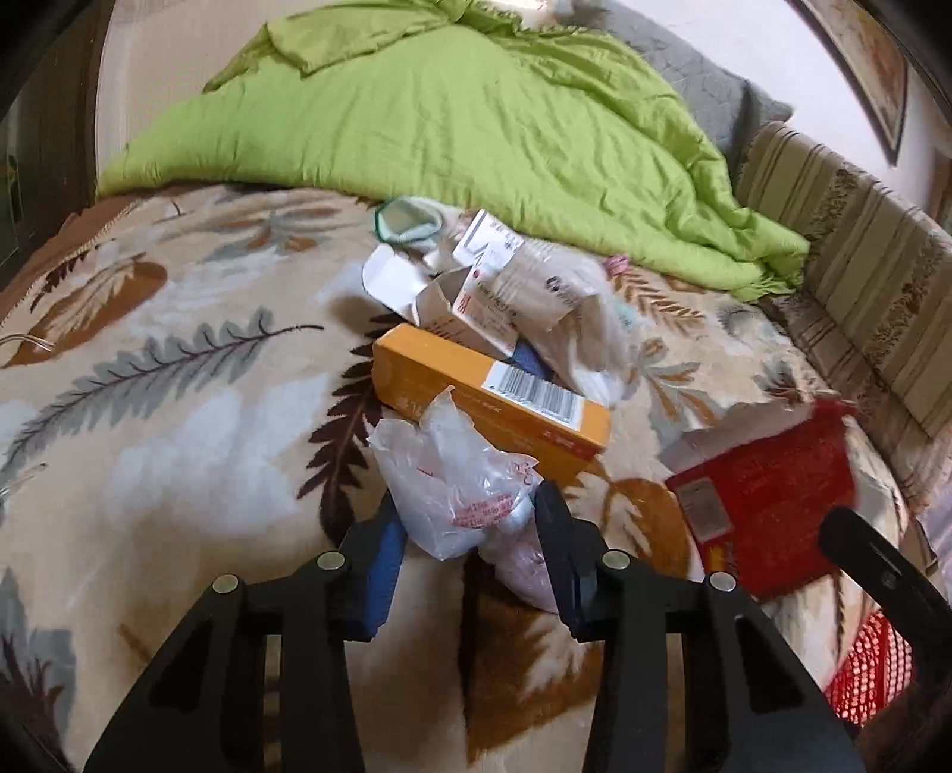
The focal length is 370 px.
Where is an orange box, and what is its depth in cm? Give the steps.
Location: (523, 414)
Opposite edges: (374, 353), (598, 452)
Apparent size = √((598 − 374)² + (452 − 353)²) = 245 px
Real size ≈ 10.3 cm
Depth = focal length × real size / apparent size = 370 × 10.3 / 245 = 15.6 cm
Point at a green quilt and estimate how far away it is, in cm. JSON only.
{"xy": [553, 129], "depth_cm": 44.3}
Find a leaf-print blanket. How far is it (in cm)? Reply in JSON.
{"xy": [186, 436], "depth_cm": 13.1}
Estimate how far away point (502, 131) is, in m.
0.420
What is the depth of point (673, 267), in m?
0.483
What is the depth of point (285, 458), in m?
0.142
